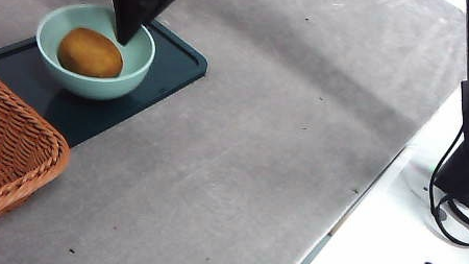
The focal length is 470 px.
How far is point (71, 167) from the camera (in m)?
0.481
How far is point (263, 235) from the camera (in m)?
0.488
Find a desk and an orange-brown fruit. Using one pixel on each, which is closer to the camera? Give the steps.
Desk: pixel (249, 122), depth ≈ 59.5 cm
Orange-brown fruit: pixel (90, 51), depth ≈ 51.8 cm
Depths: 51.8 < 59.5
Closer: orange-brown fruit
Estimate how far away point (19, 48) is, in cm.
56.6
